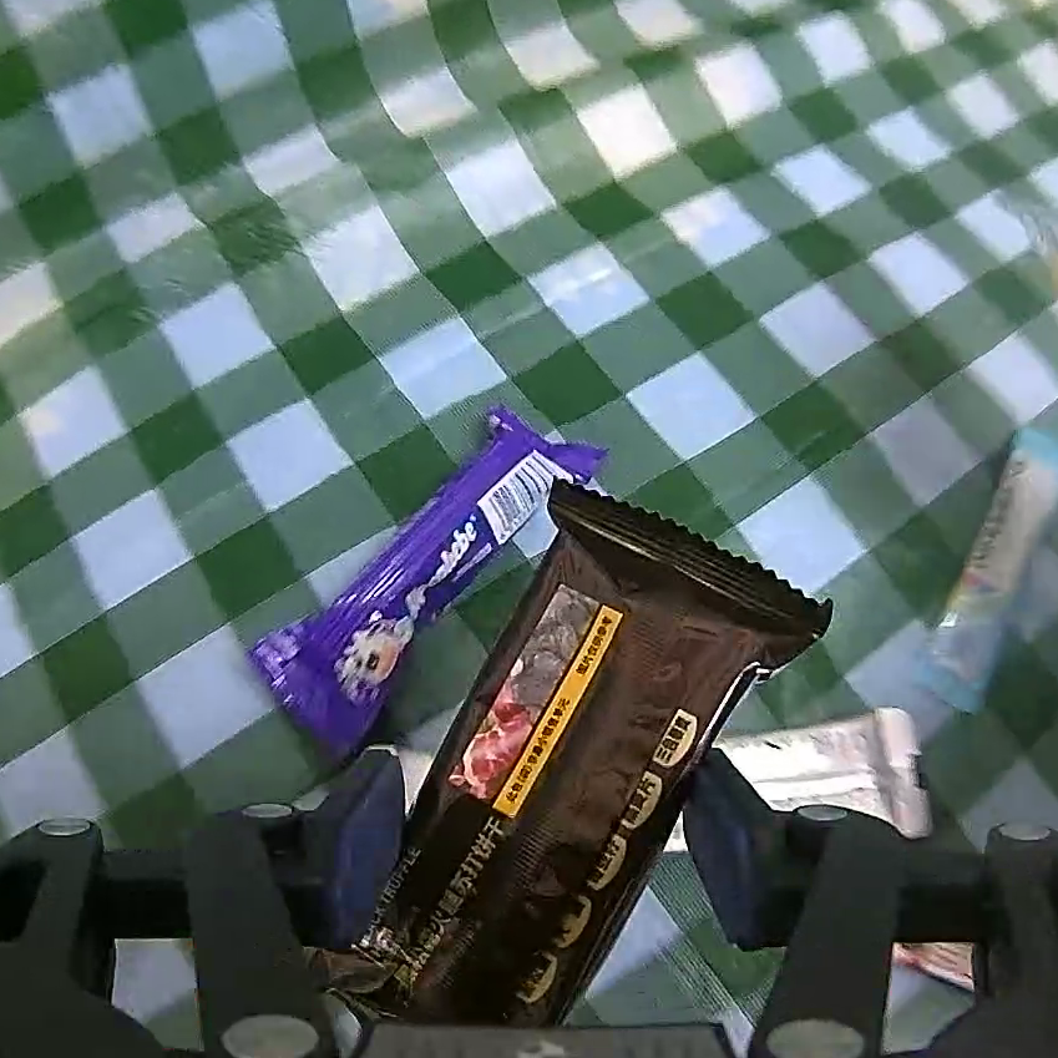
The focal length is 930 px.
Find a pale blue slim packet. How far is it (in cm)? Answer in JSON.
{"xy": [998, 573], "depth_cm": 28.3}
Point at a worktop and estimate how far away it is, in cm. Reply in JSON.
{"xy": [76, 212], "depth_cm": 30.1}
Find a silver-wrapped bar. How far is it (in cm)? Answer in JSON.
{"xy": [836, 773], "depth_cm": 25.2}
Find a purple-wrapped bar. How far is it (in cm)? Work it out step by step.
Location: (425, 586)
Edges: (290, 716), (541, 433)
Size in the image = √((541 − 290)² + (716 − 433)²) = 378 px
Actual size ≈ 11.3 cm
Depth = focal length × actual size ÷ size in the image = 930 × 11.3 ÷ 378 = 27.8 cm
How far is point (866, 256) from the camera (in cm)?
33.6
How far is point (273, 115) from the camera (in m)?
0.323
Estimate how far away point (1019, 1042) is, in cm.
5.5
